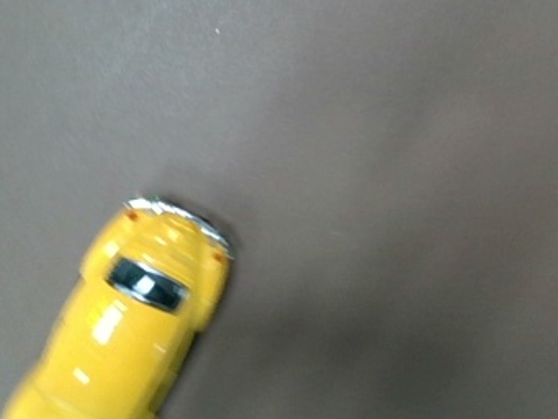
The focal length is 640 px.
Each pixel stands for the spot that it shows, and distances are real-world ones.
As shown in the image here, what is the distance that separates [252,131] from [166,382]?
9.6cm

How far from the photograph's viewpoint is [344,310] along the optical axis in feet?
0.802

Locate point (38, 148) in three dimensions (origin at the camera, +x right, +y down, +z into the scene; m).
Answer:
(-0.085, -0.022, 0.237)

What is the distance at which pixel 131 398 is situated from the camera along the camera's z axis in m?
0.225

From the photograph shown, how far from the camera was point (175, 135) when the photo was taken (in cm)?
23.5

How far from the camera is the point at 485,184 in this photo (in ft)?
0.774

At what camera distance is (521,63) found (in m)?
0.228

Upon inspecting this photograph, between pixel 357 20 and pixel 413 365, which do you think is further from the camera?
pixel 413 365

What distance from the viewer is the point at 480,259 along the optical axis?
240mm

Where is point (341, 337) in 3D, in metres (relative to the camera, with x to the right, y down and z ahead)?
(0.025, 0.050, 0.246)

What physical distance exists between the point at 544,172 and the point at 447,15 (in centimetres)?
7.0

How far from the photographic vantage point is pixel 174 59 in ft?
0.757

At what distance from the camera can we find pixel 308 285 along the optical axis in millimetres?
243

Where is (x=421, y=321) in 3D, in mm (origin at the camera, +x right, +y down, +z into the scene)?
(56, 44, 245)

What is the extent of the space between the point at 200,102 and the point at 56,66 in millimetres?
51

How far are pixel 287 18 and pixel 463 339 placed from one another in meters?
0.140

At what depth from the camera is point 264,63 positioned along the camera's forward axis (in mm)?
230

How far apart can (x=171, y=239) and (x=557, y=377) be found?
0.163m
